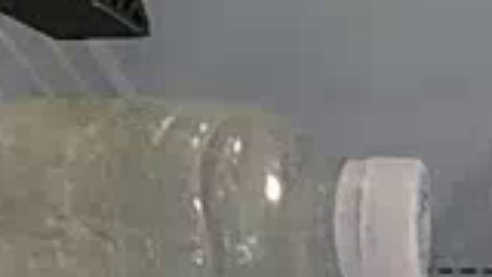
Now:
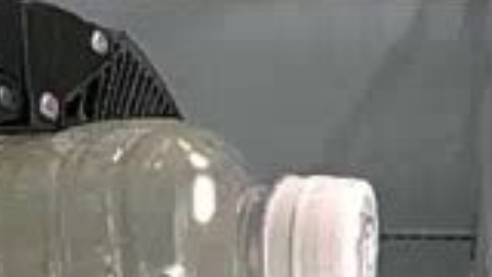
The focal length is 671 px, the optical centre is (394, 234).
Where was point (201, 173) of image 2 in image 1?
moved
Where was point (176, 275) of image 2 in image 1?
moved
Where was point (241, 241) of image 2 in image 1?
moved
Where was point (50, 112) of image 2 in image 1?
moved
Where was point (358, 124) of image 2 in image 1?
out of view
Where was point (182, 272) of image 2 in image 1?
moved
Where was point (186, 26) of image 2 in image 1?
out of view
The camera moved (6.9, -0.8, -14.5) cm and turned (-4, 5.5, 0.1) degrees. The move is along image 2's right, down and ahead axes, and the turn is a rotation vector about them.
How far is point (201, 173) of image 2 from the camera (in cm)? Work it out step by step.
In image 1: it moved, so can't triangulate
Depth ≈ 13.5 cm
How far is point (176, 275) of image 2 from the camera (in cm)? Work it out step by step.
In image 1: it moved, so can't triangulate
Depth ≈ 13.3 cm
